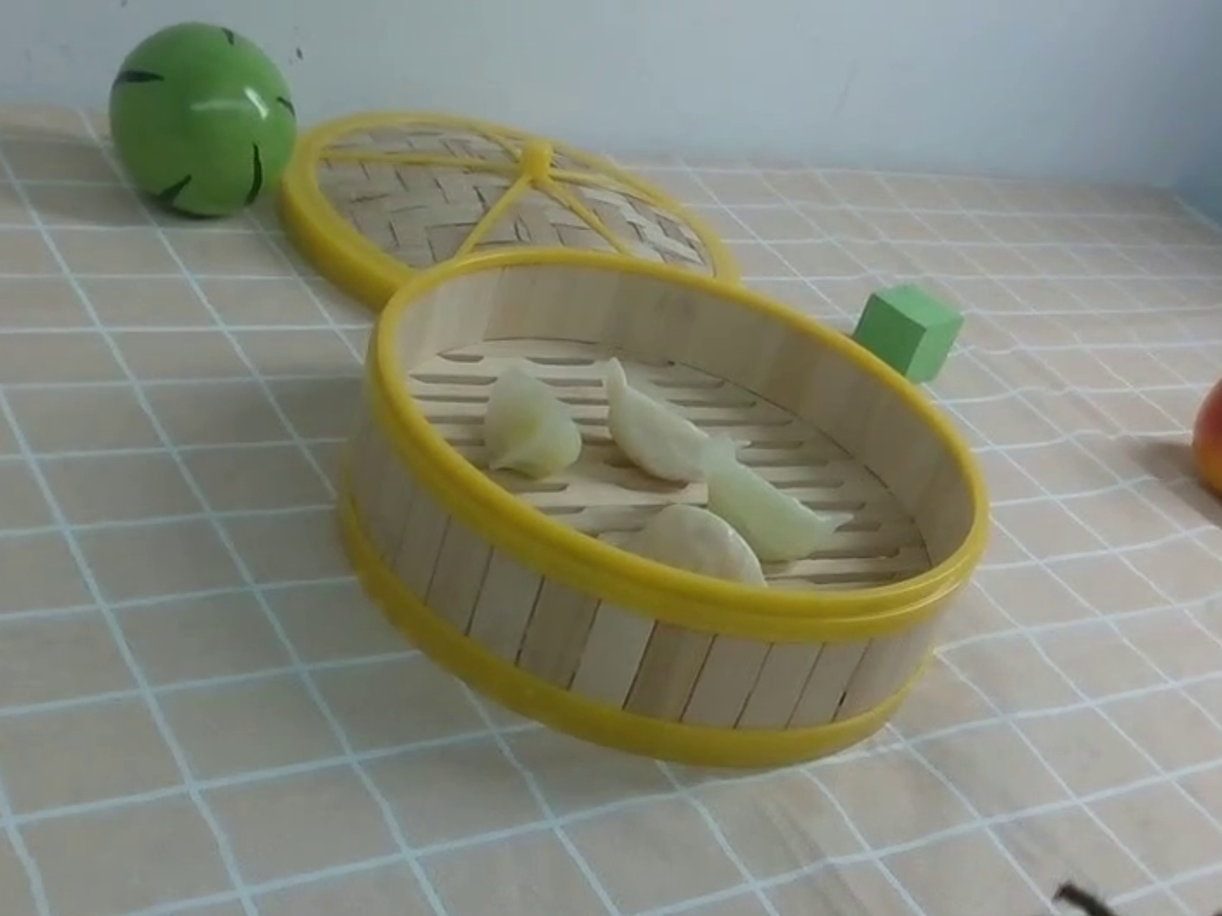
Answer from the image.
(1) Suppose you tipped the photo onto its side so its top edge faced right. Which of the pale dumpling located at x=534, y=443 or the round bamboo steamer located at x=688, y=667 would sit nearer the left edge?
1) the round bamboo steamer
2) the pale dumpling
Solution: 1
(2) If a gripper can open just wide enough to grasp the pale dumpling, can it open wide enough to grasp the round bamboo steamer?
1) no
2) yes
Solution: 1
